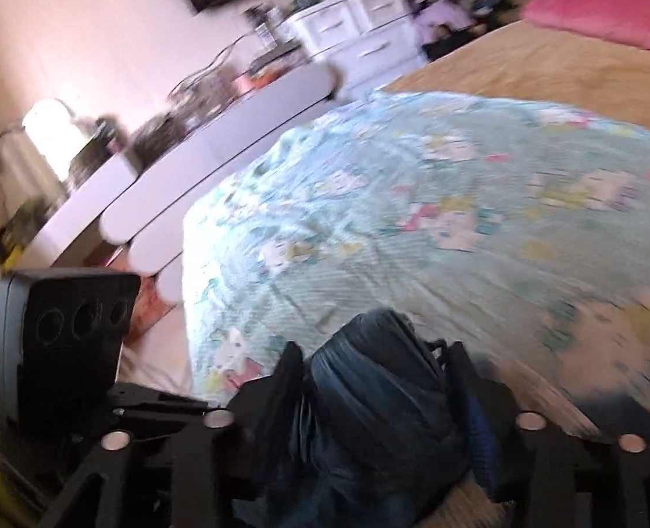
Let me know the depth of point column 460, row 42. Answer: Around 56.6 inches
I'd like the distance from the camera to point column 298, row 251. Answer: Around 18.5 inches
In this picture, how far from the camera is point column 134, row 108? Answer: Around 59.2 inches
